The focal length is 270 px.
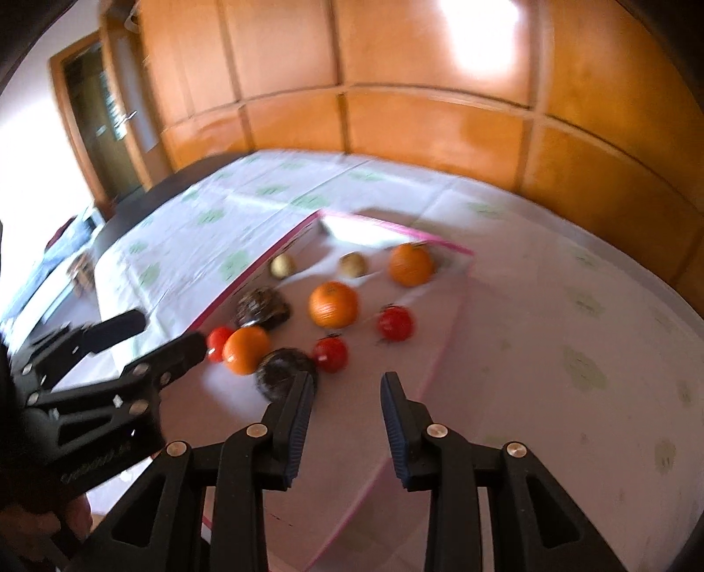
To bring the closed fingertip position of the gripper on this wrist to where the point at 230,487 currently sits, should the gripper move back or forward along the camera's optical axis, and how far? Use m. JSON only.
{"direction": "back", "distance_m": 0.079}

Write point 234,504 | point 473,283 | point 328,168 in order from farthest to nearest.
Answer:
point 328,168
point 473,283
point 234,504

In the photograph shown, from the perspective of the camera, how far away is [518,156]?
13.28 inches

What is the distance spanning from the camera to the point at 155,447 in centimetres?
7.1

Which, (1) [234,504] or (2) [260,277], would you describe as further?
(2) [260,277]

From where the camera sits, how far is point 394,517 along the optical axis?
13.3 cm

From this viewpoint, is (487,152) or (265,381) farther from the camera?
(487,152)

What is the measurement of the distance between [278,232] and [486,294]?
0.265m

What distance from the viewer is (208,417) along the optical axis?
0.184m

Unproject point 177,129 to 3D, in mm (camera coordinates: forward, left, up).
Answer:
(870, 791, 830)

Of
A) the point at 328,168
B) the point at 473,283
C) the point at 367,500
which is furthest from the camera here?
the point at 328,168

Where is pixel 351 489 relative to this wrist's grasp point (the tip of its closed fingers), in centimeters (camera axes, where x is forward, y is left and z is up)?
(1.7, -0.2, -8.1)

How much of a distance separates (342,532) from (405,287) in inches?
8.38

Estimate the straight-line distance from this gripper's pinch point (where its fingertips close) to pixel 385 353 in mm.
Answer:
86

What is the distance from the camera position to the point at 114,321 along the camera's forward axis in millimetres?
127

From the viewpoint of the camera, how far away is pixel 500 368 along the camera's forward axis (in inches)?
7.65

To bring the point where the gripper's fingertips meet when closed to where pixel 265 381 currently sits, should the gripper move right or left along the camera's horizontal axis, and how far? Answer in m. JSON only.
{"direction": "left", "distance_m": 0.056}

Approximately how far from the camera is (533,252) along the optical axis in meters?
0.281

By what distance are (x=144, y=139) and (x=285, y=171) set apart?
1929 mm

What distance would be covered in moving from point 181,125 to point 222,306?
1.179 metres

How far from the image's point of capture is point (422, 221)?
33.0 centimetres

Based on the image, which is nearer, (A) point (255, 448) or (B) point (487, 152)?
(A) point (255, 448)

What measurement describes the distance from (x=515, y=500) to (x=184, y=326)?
0.299 m

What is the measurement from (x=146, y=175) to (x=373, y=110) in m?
1.930

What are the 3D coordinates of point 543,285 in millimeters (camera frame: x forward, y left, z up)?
(247, -222, 25)

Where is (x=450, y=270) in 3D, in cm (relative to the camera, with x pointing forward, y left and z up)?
(26.2, -10.7, 3.8)

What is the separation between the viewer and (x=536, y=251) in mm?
283
